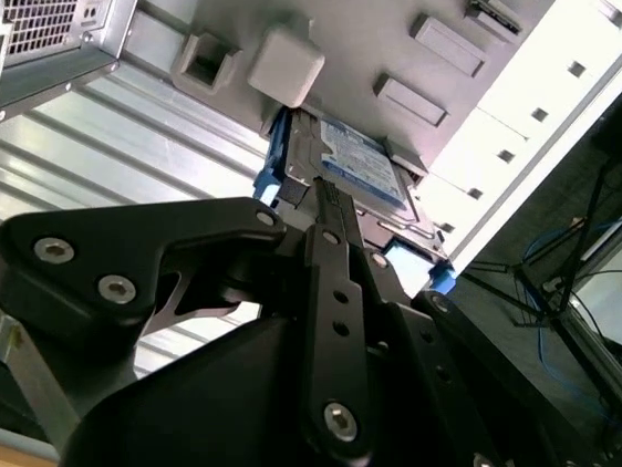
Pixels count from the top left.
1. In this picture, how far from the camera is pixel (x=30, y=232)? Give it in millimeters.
74
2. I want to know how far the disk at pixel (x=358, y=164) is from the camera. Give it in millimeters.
275
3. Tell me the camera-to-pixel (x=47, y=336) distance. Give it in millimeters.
71
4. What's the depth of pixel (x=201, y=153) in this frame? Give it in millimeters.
367
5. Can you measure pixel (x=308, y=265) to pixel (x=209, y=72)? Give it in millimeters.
250
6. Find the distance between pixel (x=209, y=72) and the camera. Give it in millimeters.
310
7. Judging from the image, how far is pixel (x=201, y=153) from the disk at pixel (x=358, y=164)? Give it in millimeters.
154
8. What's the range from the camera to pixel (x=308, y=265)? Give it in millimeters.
104
